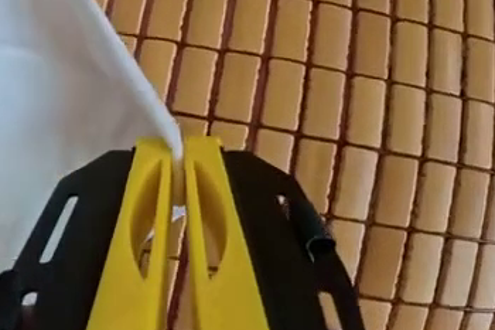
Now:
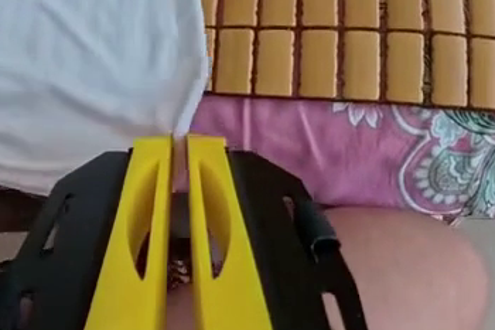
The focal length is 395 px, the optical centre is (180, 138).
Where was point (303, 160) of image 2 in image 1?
out of view
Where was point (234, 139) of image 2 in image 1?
out of view
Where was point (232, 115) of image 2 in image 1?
out of view
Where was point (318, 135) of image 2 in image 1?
out of view
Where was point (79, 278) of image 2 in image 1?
on the gripper
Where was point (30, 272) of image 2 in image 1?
on the gripper
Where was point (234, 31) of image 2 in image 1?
out of view
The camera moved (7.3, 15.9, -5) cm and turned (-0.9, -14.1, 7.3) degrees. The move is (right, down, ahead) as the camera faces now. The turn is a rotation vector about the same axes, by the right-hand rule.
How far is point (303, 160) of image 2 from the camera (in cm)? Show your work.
Match in image 1: out of view, so can't triangulate
Depth ~ 20.8 cm
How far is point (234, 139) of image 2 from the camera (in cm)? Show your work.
Match in image 1: out of view, so can't triangulate
Depth ~ 21.8 cm
